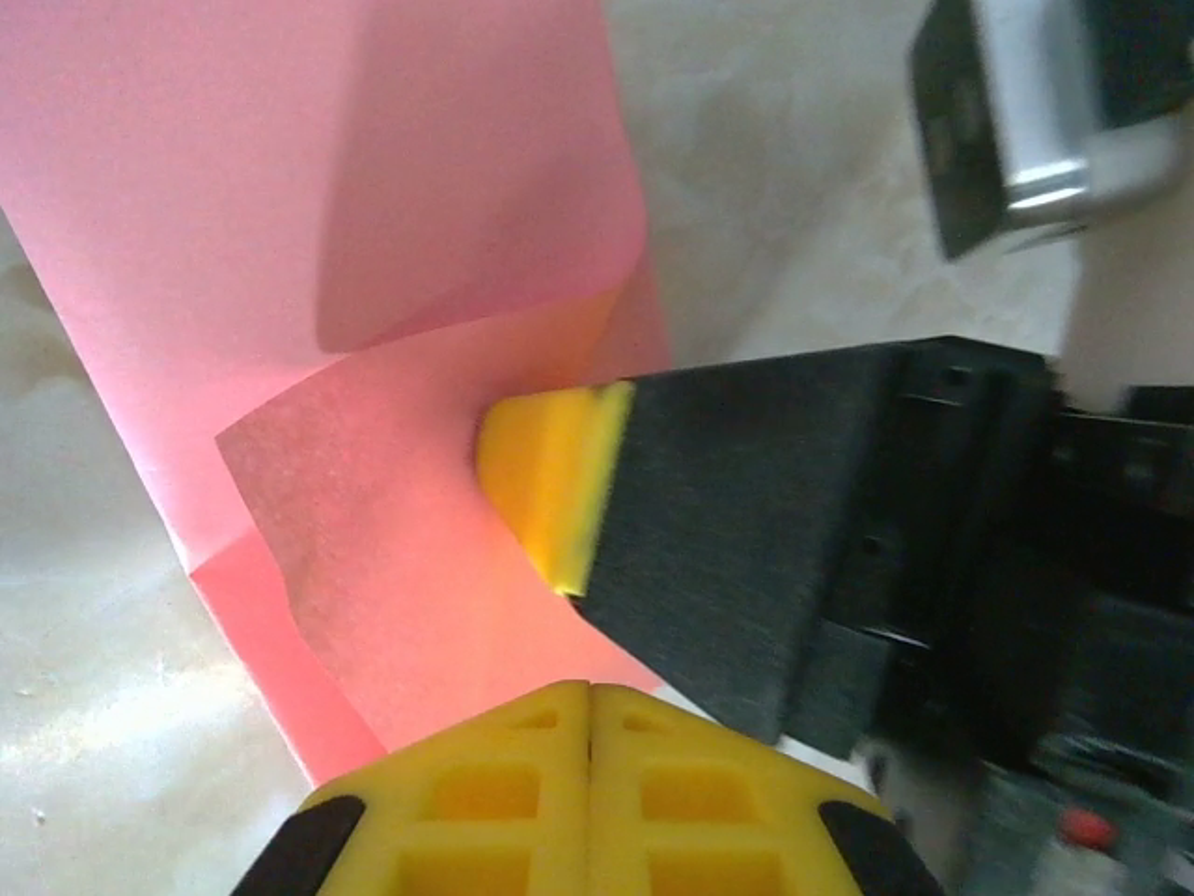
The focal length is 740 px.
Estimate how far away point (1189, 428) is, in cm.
7.7
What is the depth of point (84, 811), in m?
0.115
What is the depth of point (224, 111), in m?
0.103
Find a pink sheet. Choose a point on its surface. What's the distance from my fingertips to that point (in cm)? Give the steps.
Where the fingertips would meet: pixel (591, 722), depth ≈ 9.4 cm
Pink sheet: pixel (258, 191), depth ≈ 10.8 cm
Forward = object depth - fingertip depth = 10.8 - 9.4 = 1.4 cm
Right of the fingertips ≈ -4.9 cm
Down from the fingertips ≈ -7.3 cm
Straight-line distance = √(forward² + right² + down²) = √(1.4² + (-4.9)² + (-7.3)²) = 8.9 cm
